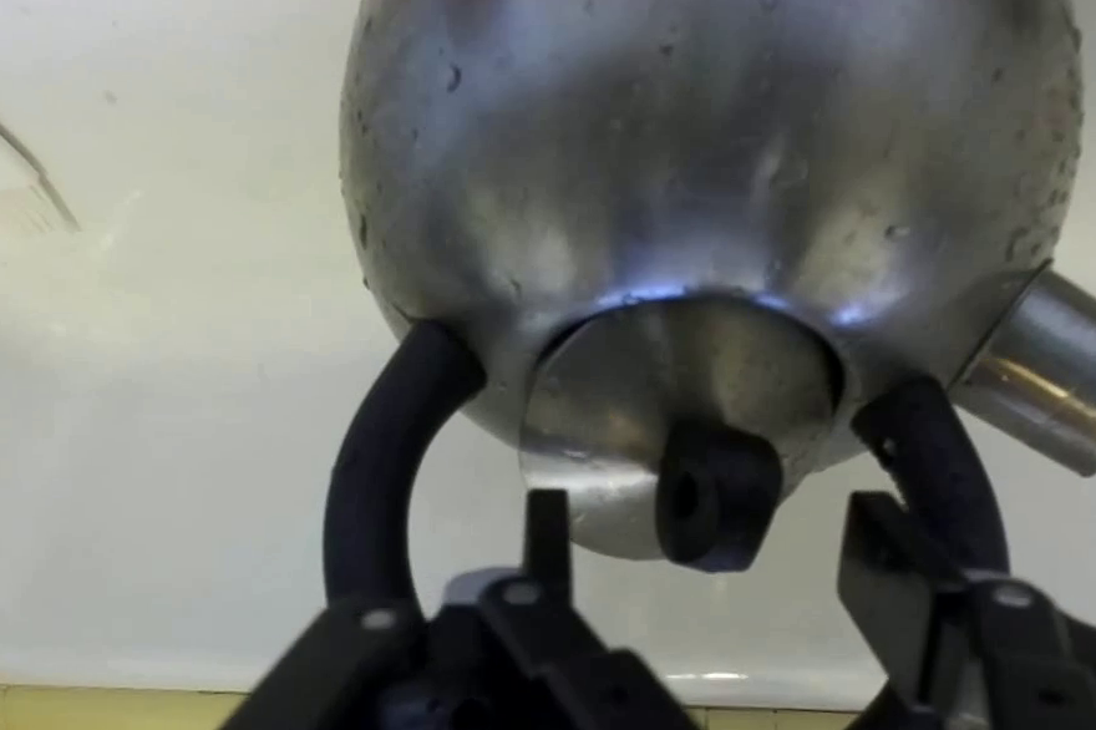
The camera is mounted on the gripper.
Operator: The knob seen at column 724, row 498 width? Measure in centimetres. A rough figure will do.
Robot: ~2 centimetres.
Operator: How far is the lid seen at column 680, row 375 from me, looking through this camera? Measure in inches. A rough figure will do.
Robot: ~6 inches.
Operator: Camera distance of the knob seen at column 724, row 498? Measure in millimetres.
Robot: ~147 millimetres.
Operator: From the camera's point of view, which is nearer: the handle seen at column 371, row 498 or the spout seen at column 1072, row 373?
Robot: The handle.
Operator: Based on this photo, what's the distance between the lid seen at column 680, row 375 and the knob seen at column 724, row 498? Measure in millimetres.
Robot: ~22 millimetres.
